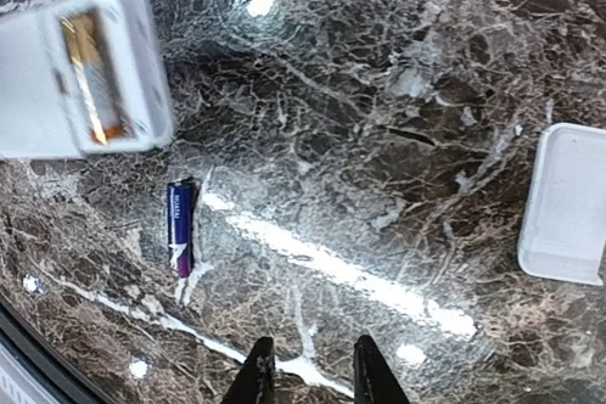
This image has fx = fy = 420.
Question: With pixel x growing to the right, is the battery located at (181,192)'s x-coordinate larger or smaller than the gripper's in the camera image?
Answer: Smaller

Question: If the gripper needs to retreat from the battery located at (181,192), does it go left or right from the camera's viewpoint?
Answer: Right

